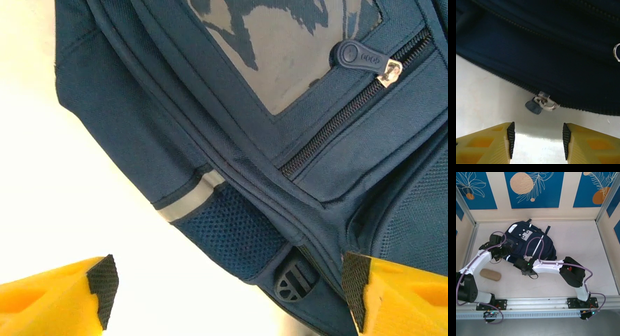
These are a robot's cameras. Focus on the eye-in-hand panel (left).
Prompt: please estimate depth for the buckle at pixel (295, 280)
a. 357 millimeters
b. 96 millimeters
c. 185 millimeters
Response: c

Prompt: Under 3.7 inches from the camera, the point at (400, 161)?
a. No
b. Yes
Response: a

